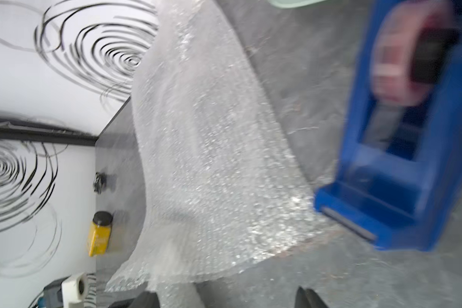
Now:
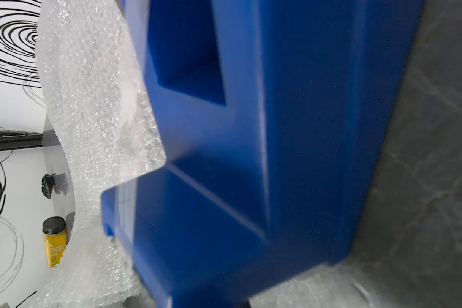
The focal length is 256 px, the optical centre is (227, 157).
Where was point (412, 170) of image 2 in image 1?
out of view
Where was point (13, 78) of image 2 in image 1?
[97, 87]
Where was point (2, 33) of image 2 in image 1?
[108, 54]
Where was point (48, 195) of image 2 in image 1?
[99, 190]
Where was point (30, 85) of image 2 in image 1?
[107, 95]
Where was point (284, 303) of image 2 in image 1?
[376, 281]
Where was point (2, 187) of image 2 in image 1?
[54, 176]
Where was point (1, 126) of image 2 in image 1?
[64, 123]
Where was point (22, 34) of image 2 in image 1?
[123, 56]
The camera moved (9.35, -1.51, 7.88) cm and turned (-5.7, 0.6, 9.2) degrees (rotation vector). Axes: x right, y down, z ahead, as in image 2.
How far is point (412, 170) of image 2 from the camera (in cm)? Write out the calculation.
Same point in image 1: out of view, so can't triangulate
Estimated depth ≈ 7.5 cm
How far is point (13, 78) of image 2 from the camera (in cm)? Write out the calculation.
Same point in image 1: (97, 87)
Lens distortion: small, but non-square pixels can throw off triangulation
Estimated depth ≈ 53.2 cm
